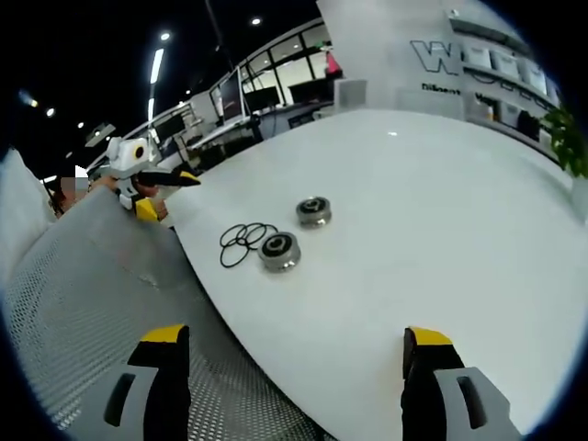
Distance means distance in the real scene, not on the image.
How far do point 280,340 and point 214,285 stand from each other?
103 millimetres

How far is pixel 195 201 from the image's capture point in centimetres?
40.5

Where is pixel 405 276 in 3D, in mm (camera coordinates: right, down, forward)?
(96, 37, 149)

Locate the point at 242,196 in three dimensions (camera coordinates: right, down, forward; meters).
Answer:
(-0.102, -0.072, 0.348)

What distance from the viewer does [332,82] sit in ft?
6.087

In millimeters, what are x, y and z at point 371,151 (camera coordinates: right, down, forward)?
(164, -183, 374)

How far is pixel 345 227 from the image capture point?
0.215 meters

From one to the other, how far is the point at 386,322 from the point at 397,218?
0.127m

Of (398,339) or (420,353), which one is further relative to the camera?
(398,339)

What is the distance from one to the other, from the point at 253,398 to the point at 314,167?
1.212ft

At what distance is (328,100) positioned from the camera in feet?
6.653

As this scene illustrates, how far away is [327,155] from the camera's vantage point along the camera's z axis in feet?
1.319

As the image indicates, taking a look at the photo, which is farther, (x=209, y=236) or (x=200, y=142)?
(x=200, y=142)

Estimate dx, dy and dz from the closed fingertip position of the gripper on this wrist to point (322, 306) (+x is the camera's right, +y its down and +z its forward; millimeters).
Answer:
(18, -2, 26)

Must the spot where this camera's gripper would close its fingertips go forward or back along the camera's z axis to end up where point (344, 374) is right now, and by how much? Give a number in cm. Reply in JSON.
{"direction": "back", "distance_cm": 2.0}

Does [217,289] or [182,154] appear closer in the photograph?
[217,289]

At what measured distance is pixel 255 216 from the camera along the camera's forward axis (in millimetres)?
281

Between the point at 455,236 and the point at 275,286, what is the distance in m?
0.200

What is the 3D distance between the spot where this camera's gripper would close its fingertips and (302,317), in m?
0.023

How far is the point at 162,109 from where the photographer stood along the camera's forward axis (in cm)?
333.8

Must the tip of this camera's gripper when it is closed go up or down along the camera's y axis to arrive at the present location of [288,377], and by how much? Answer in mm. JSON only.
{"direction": "down", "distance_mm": 41}

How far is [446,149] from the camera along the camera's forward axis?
1.072 feet

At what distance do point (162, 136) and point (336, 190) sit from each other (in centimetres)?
391.9

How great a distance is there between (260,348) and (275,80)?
455.0 cm

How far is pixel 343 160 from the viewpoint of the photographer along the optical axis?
363mm

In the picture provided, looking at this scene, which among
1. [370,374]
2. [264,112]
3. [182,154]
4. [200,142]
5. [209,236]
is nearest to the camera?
[370,374]

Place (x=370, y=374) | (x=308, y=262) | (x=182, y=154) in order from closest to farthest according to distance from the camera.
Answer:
(x=370, y=374), (x=308, y=262), (x=182, y=154)
